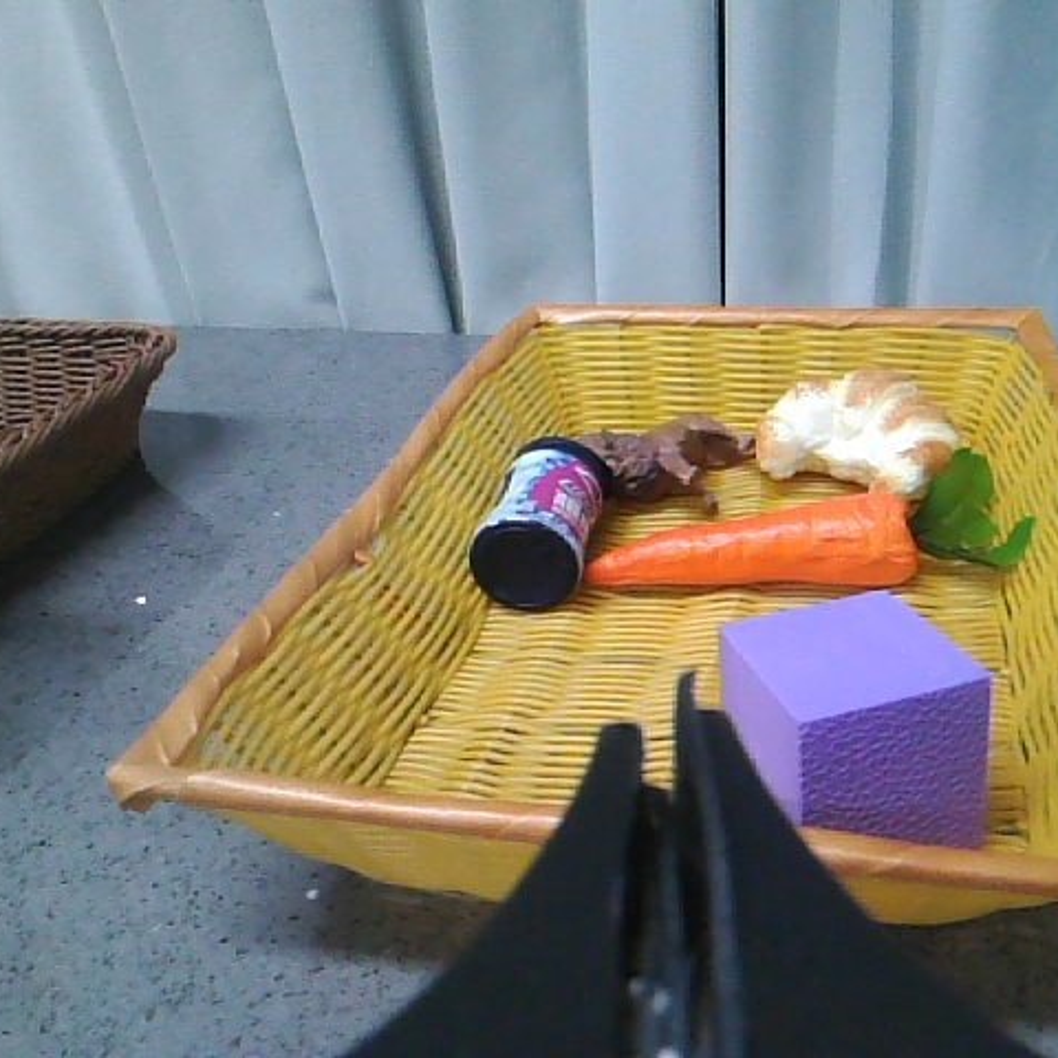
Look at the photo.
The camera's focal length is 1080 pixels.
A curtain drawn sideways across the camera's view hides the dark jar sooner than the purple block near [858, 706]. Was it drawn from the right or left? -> left
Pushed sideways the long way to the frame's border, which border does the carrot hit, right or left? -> left
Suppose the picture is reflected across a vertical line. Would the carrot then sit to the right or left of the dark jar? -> left
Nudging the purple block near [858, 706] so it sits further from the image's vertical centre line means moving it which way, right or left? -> right
